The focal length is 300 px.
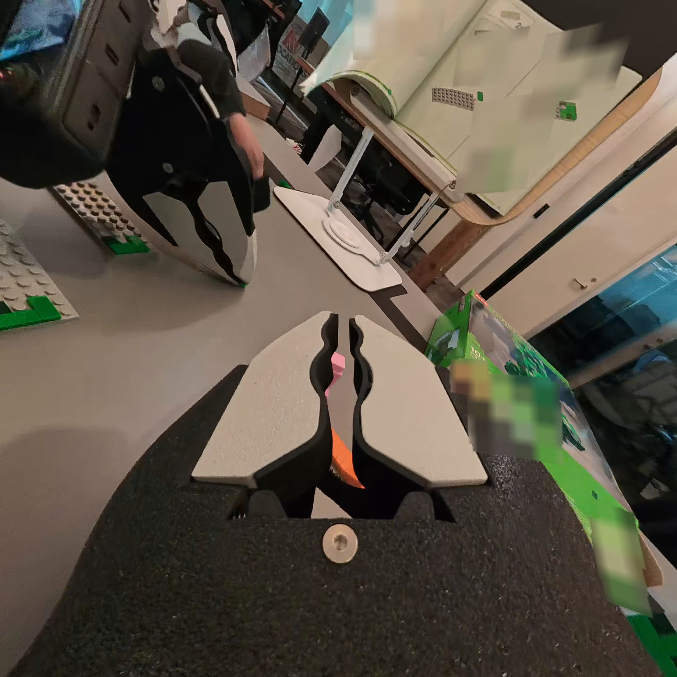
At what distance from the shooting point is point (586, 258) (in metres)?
2.95

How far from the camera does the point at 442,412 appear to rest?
0.258ft

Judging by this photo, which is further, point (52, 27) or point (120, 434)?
point (120, 434)

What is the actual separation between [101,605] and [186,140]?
21.0 cm

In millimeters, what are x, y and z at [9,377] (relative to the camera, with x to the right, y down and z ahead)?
(-152, 18, 140)

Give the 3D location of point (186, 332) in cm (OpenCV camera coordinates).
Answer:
(-10.6, -0.4, 21.0)

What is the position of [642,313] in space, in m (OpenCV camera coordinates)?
(2.932, -0.234, 2.806)

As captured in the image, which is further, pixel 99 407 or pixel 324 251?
pixel 324 251

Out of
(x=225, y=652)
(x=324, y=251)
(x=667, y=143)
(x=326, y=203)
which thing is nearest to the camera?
(x=225, y=652)

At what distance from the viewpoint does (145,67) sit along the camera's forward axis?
0.500 feet

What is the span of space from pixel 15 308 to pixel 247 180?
0.14 metres

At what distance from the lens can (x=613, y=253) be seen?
9.253 ft

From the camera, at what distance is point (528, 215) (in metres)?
3.05

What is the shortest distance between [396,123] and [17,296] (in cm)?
41.5

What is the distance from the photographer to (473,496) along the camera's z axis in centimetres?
6.0

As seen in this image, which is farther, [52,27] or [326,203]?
[326,203]

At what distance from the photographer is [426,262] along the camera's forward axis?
247.1 cm

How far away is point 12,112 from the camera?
9.5 cm

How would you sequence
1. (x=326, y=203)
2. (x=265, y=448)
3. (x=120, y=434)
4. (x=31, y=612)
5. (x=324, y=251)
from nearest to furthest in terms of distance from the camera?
(x=265, y=448), (x=31, y=612), (x=120, y=434), (x=324, y=251), (x=326, y=203)

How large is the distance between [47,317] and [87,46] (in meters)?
0.12

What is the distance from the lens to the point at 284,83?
4.55 m

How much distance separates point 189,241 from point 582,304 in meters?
3.88

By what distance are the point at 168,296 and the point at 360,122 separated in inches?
77.78
